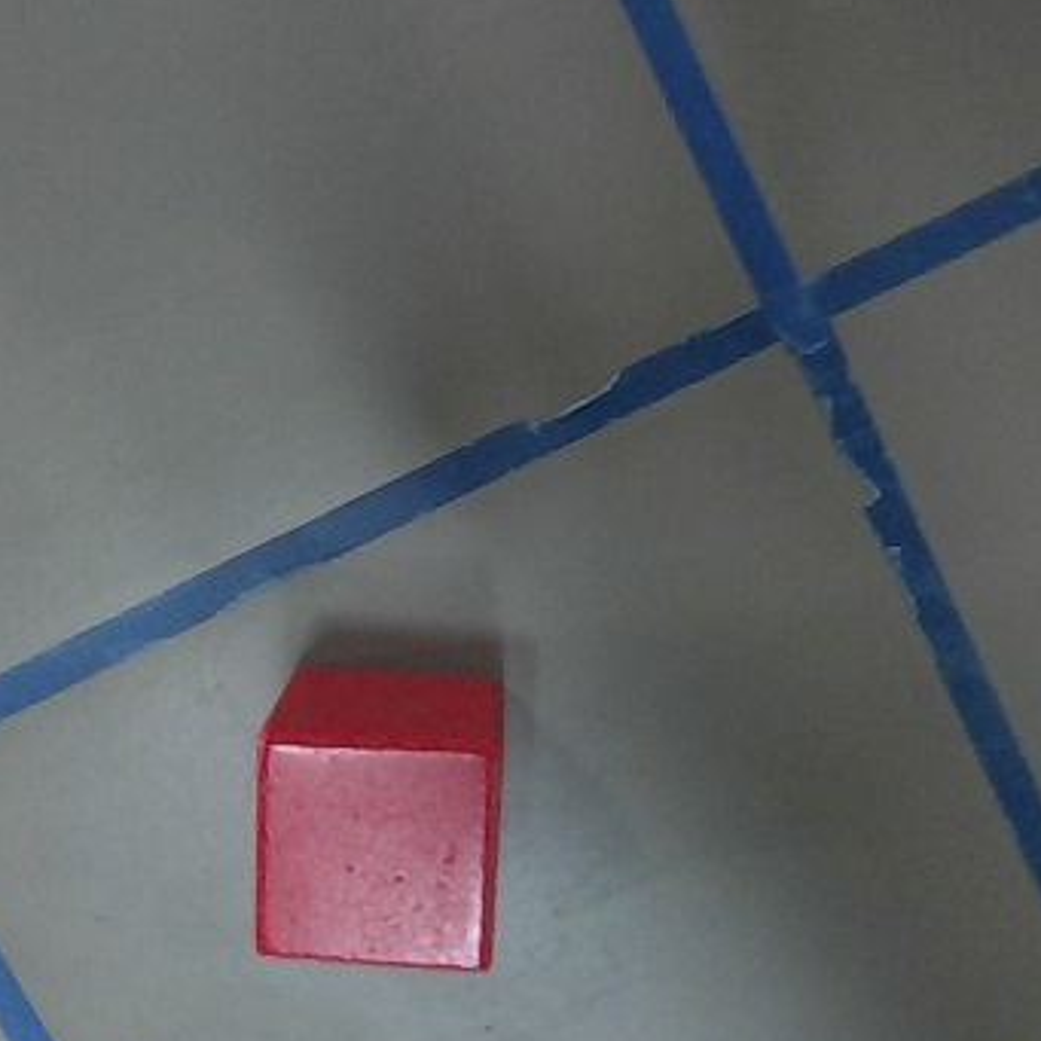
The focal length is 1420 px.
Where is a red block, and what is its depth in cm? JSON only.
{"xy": [377, 761], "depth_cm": 27.6}
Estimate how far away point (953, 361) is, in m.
0.309
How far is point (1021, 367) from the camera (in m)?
0.309
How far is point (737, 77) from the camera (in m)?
0.299
